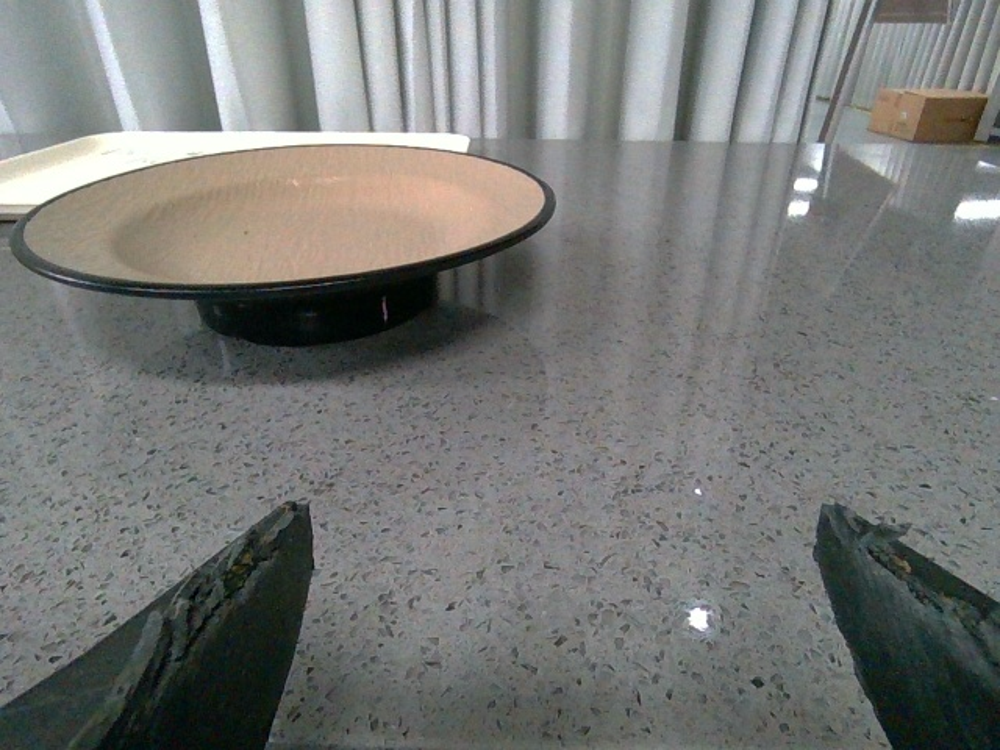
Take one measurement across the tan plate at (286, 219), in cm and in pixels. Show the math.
Physical span ≈ 20.8 cm
Opposite edges: (12, 242), (553, 197)
Span in pixels = √((553 − 12)² + (242 − 197)²) = 543 px
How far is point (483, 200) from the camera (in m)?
0.31
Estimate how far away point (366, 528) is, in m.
0.16
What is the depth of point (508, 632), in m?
0.14
